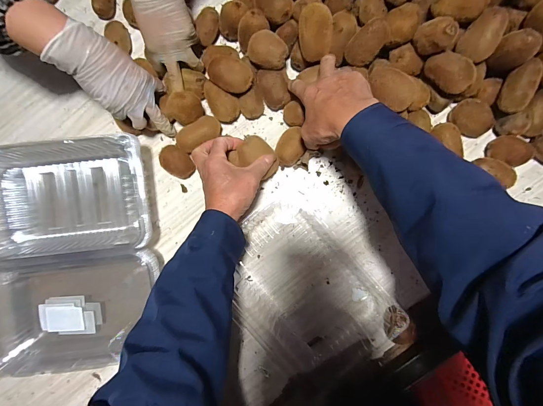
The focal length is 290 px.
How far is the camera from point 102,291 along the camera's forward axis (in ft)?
1.727

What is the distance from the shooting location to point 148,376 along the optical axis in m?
0.267

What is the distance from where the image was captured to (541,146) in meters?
0.445

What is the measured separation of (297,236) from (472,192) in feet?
0.901

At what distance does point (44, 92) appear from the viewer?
556 mm

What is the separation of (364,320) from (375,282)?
0.210 ft

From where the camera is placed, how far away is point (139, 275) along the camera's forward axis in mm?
498

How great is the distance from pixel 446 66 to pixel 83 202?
61.4cm

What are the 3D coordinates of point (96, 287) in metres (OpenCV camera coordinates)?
(-0.318, 0.153, 0.532)

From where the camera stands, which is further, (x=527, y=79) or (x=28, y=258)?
(x=28, y=258)

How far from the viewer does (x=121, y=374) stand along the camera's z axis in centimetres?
27.7

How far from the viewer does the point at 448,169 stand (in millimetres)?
273

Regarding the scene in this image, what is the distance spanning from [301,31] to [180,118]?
0.228 meters

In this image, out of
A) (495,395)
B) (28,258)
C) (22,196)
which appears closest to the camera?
(495,395)

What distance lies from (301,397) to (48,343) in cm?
43.6

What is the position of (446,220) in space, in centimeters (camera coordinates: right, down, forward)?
(15.6, 1.6, 26.2)

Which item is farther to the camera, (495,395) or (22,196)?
(22,196)

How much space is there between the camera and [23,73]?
56.2 centimetres

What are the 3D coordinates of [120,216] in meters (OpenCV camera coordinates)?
(-0.260, 0.023, 0.508)

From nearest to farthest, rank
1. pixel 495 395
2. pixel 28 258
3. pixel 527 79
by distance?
pixel 495 395
pixel 527 79
pixel 28 258

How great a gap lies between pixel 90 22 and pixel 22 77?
0.168 meters

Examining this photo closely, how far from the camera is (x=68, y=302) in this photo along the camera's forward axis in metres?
0.486
